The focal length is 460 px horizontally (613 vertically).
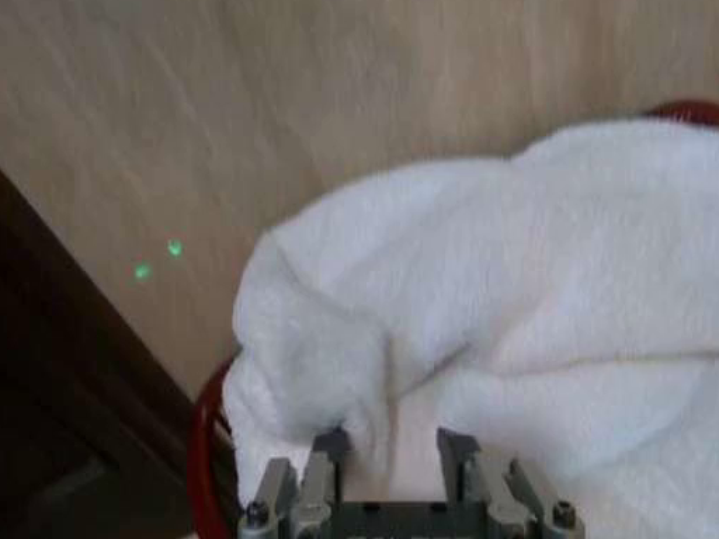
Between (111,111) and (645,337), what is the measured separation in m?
0.273

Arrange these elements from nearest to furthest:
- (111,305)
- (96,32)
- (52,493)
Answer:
(96,32), (111,305), (52,493)

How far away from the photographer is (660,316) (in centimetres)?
19.7

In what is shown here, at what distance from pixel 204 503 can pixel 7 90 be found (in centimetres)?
19.1

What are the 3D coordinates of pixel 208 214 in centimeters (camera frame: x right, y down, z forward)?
(-9.1, -2.5, 27.7)

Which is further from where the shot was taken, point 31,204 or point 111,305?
point 111,305

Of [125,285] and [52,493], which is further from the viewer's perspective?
[52,493]

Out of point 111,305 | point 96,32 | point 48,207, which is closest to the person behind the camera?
point 96,32

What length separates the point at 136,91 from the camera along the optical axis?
23.3 centimetres

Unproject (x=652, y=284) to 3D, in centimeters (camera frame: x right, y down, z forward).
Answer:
(13.7, 0.5, 20.3)

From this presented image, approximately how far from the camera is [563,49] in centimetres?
27.1

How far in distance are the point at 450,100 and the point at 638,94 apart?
0.136 metres

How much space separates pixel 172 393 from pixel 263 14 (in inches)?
8.84

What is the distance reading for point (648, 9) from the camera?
0.883ft

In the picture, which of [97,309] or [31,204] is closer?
[31,204]

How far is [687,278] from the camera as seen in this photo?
203 mm

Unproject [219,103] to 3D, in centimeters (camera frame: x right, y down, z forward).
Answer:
(-7.4, -6.6, 24.4)

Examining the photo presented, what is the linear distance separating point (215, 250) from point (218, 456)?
0.100 m

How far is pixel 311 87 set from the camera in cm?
25.1

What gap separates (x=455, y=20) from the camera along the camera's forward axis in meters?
0.249

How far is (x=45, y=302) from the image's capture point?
27.2 centimetres

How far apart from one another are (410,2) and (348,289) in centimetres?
11.8

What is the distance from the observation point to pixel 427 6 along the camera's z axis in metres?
0.243
